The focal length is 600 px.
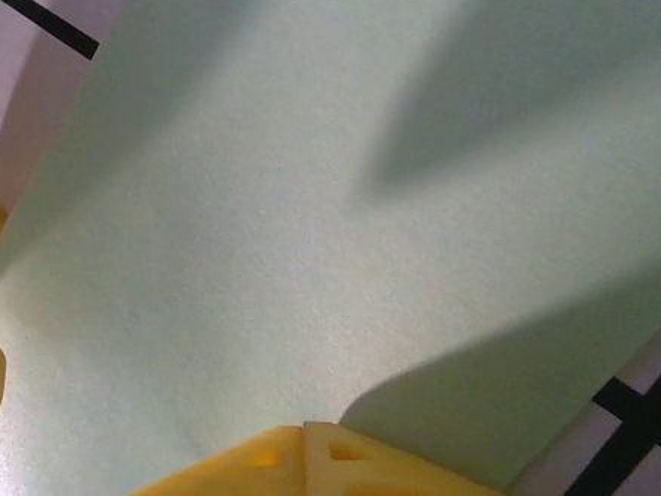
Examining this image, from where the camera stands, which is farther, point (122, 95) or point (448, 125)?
point (122, 95)

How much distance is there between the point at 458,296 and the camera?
8.1cm

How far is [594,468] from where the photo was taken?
0.075 metres

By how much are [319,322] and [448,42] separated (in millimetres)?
44

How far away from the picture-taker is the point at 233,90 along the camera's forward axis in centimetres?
9.6

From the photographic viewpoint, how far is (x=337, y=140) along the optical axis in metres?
0.088

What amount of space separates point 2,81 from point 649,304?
5.16 inches

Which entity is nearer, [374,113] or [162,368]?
[374,113]

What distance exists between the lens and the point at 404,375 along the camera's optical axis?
86 mm

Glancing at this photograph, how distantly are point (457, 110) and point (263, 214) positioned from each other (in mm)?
34

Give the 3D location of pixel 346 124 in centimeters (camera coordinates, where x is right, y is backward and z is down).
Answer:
(0.2, -8.7, -1.8)

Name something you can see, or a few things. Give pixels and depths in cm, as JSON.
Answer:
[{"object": "paper", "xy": [305, 172], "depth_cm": 9.1}]

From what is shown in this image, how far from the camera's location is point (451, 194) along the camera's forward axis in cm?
8.0

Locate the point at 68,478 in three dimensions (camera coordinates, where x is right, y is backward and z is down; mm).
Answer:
(-57, -124, 50)

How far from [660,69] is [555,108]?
0.011 meters

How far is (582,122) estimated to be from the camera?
72 mm

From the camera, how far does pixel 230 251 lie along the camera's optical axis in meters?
0.099
